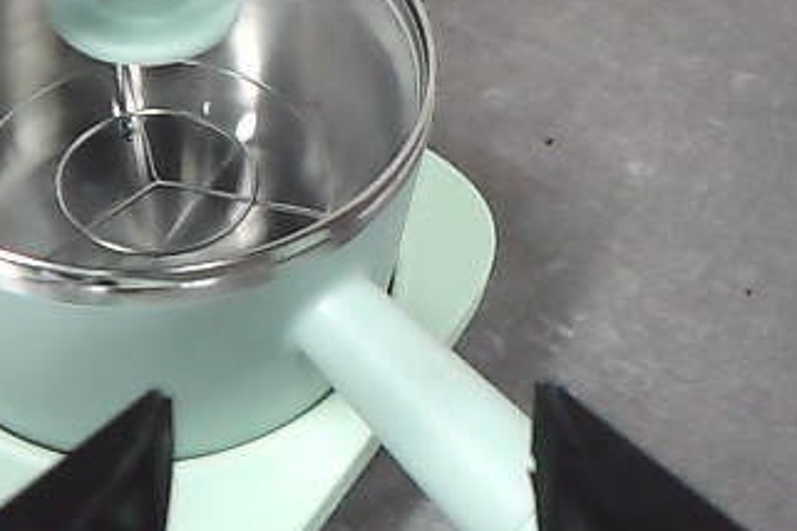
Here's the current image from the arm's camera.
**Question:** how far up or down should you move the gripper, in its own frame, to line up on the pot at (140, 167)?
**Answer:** Down by 5.6 cm

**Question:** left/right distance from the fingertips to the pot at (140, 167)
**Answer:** Left by 6.5 cm

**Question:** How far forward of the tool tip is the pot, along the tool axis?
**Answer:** Approx. 21.7 cm

